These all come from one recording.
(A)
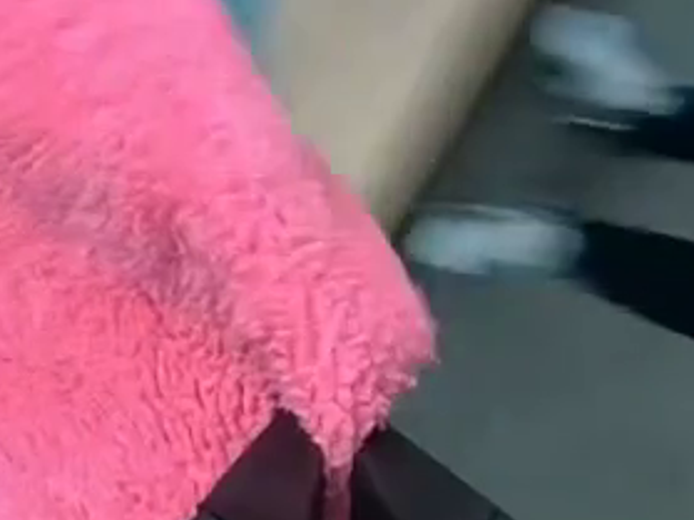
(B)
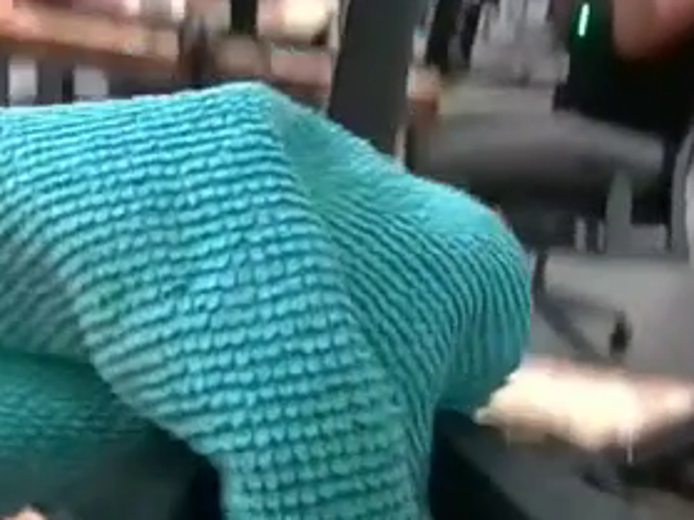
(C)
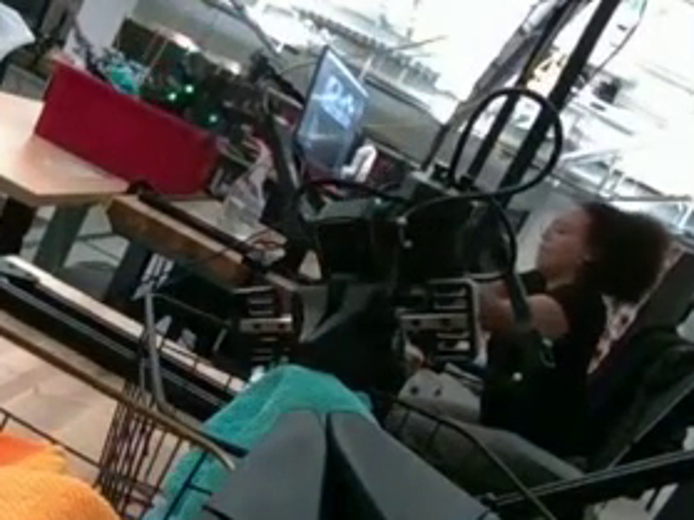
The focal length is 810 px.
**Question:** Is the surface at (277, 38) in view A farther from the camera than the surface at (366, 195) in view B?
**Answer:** yes

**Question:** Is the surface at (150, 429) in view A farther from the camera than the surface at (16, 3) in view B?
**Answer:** no

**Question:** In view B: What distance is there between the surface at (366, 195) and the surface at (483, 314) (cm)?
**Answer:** ~2.1 centimeters

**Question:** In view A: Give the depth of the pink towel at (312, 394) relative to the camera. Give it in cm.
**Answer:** ~9.9 centimeters

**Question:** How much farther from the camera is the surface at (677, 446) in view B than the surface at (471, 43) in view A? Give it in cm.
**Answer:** 19.2 centimeters

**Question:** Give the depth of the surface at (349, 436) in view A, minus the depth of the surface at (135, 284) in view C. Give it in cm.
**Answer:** -173.8 centimeters

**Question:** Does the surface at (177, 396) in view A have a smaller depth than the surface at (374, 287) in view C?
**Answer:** yes

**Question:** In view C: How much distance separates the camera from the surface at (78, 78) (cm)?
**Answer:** ~206.7 centimeters

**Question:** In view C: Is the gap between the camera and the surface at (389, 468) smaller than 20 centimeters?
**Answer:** yes

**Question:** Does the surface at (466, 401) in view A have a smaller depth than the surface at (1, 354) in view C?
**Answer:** no

